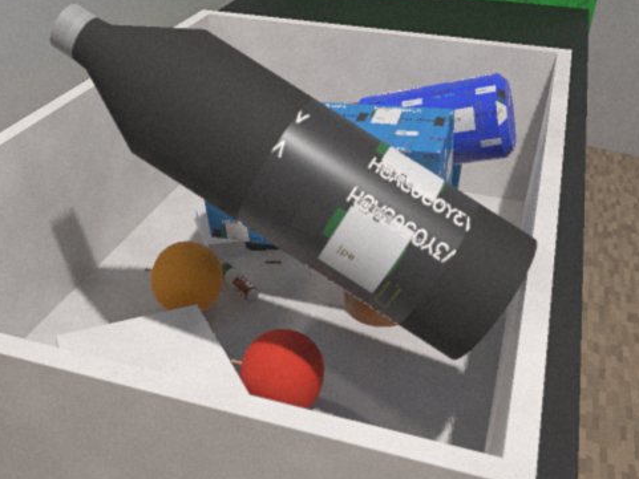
The bottle at pixel (304,178) or the battery at pixel (239,283), farther from camera?
[1] the bottle
[2] the battery
2
camera to the spot at pixel (530,325) distance pls
[1] 0.396 m
[2] 0.667 m
1
Give me the direct distance from the spot at pixel (327,308) to the battery at pixel (239,283).
[1] 0.056 m
[2] 0.026 m
[3] 0.081 m
[4] 0.038 m
3
Looking at this photo, what's the depth of the spot at pixel (327,308)?
[1] 0.396 m
[2] 0.686 m
2
How far from the camera would you say the spot at pixel (243,27) is?
[1] 0.552 m
[2] 0.872 m
2
How far is it from the bottle at pixel (304,178) over to the spot at pixel (516,247)?
[1] 0.124 m
[2] 0.257 m
[3] 0.530 m
[4] 0.060 m
1
Report the depth value at the spot at pixel (417,183).
[1] 1.816 m
[2] 0.444 m
[3] 0.898 m
[4] 3.671 m
2
